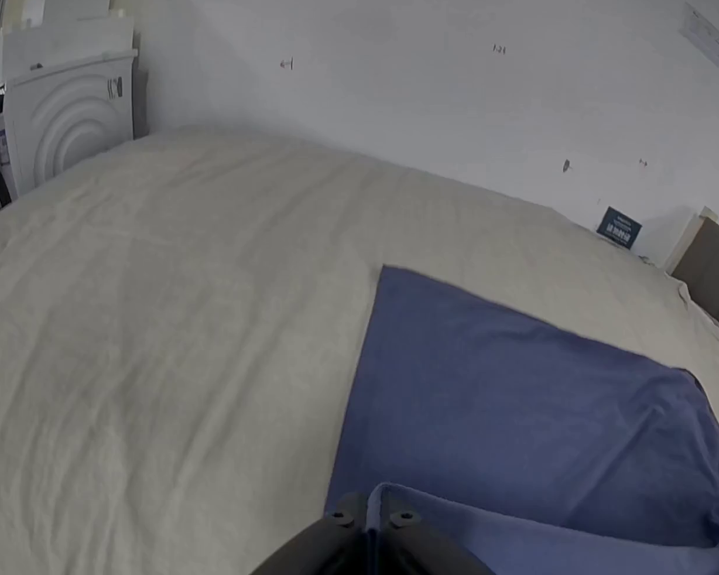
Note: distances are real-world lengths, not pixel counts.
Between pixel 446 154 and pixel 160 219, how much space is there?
34.66 inches

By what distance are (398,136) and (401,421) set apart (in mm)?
990

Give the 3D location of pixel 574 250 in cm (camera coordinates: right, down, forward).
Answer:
(54.0, -11.7, 73.4)

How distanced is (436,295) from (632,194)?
1.066 m

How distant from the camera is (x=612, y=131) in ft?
2.733

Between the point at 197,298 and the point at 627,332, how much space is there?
0.690 m

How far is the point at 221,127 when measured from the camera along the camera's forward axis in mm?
1106

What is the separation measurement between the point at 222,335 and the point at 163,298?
3.82 inches

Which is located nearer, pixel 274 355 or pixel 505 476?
pixel 505 476

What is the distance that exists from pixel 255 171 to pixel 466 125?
2.213ft

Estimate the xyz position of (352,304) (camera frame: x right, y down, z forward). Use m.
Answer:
(-0.009, 0.020, 0.385)

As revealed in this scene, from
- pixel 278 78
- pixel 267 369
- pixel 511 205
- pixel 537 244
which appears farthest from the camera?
pixel 278 78

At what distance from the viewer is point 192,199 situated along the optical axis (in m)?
0.547

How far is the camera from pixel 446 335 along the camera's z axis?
37.2 cm

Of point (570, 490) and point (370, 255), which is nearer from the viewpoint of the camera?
point (570, 490)

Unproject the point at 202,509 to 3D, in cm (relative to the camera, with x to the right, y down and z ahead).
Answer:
(-11.5, 15.1, 18.1)

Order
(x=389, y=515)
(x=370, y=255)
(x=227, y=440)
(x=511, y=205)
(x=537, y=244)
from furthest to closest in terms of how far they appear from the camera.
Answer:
(x=511, y=205)
(x=537, y=244)
(x=370, y=255)
(x=227, y=440)
(x=389, y=515)

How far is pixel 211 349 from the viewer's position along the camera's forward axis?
0.980 feet

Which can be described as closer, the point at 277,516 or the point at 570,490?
the point at 277,516

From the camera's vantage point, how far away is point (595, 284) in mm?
602

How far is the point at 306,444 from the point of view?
9.46 inches

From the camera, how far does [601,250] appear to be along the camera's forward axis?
81.7 cm

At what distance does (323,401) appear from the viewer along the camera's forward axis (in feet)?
0.903
